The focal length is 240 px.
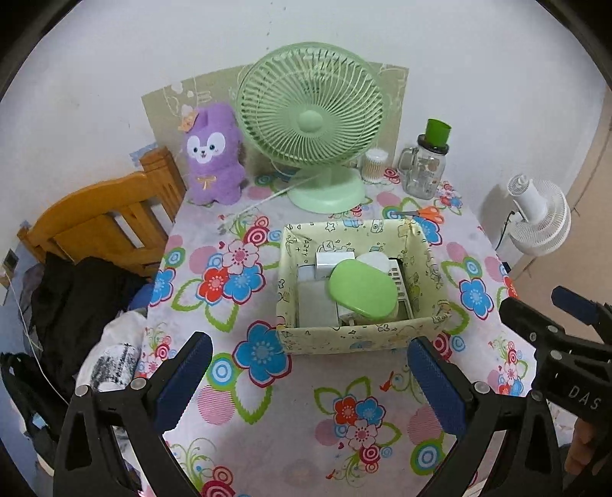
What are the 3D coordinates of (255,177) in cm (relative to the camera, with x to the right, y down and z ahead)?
(-13.2, -22.2, 54.8)

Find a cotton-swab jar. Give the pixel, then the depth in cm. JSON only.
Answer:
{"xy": [375, 164], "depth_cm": 47.9}

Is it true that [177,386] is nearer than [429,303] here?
Yes

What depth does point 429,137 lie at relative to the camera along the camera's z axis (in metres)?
0.375

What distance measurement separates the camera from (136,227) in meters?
0.580

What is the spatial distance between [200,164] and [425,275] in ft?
1.490

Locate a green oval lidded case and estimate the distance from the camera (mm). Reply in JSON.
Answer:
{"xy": [362, 289], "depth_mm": 289}

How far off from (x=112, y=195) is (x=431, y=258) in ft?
2.461

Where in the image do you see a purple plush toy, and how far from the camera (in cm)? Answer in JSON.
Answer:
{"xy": [214, 153], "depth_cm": 40.6}

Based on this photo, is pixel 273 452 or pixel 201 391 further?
pixel 201 391

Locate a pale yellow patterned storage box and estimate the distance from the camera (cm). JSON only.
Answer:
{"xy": [356, 338], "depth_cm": 23.9}

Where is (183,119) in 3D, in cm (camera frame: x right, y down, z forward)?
(-27.9, -32.9, 39.3)

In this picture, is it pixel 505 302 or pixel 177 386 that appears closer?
pixel 177 386

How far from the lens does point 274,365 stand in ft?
0.981

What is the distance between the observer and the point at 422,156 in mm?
412

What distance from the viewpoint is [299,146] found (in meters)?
0.306

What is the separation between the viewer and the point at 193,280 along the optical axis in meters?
0.381

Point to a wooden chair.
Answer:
(103, 218)

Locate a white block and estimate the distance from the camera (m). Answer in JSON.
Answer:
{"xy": [335, 260], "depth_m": 0.327}

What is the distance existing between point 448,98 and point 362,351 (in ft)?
1.993

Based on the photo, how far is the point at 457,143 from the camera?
502 millimetres

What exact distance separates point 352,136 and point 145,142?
492mm

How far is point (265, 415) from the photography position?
25.9 cm
